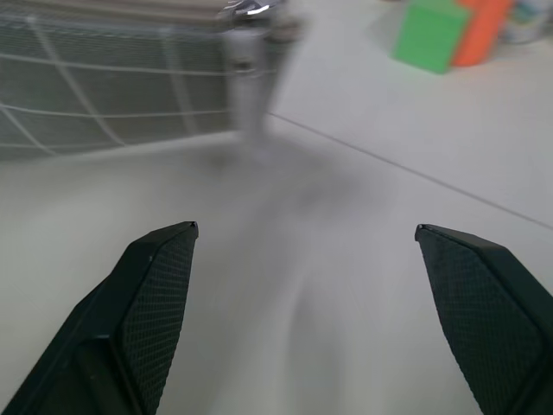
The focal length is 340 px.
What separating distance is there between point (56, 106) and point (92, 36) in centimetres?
4.9

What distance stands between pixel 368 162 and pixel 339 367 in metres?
0.155

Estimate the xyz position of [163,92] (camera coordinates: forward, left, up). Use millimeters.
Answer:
(154, 49, 52)

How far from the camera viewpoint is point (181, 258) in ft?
0.287

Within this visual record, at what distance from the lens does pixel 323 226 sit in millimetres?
212

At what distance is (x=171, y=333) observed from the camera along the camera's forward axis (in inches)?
3.11

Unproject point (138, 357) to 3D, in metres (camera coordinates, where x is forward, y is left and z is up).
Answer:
(0.062, 0.025, -0.027)

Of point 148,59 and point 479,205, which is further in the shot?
point 479,205

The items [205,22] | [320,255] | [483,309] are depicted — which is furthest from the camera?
[320,255]

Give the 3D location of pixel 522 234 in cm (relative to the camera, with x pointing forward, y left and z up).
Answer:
(22.5, -16.4, -1.8)

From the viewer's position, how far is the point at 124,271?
67 mm

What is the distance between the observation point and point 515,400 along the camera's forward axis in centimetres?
6.1

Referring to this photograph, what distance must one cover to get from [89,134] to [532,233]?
0.279 meters

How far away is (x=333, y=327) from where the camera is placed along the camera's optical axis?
17.0cm

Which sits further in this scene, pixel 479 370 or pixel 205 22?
pixel 205 22

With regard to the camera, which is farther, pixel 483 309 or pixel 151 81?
pixel 151 81

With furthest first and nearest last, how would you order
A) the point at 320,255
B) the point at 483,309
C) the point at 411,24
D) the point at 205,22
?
the point at 411,24, the point at 320,255, the point at 205,22, the point at 483,309

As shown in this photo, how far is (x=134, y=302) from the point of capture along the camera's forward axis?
0.061 metres

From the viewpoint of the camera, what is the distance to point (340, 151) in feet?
0.871

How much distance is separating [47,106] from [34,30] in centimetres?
4.4

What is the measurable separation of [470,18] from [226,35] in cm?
32.4

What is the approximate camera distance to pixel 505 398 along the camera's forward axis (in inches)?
2.50

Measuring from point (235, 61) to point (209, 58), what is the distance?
0.034ft
